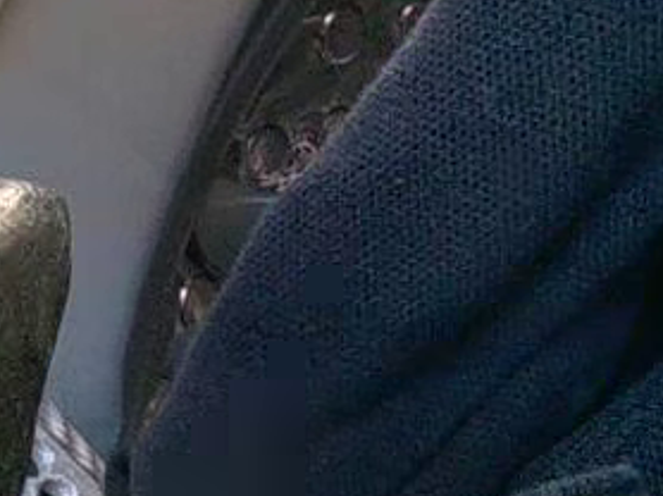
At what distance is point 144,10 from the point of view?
212mm

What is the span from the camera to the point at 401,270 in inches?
3.66

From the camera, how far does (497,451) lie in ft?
0.330

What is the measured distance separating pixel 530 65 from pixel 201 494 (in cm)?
6.0

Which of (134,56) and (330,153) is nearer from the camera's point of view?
(330,153)

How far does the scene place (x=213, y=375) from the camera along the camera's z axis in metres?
0.103

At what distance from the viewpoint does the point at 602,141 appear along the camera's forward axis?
0.290 ft

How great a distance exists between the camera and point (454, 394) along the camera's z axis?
100 mm

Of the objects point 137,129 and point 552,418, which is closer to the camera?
point 552,418

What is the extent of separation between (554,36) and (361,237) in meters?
0.025

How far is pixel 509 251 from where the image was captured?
92mm

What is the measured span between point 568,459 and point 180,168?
179mm

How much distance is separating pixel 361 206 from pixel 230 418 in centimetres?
2.8

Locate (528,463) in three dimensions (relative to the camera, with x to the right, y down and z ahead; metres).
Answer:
(0.019, 0.021, 0.100)

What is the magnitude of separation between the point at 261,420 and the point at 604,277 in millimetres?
37

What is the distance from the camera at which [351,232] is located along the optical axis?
0.306 feet

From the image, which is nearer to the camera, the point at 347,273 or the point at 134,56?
the point at 347,273

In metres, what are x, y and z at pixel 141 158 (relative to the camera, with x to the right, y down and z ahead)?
(-0.047, -0.022, 0.236)

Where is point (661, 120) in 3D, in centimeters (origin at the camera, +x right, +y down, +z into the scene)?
(3.0, -1.2, 8.9)

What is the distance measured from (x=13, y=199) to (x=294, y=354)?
3.2 centimetres

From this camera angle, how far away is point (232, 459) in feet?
0.347
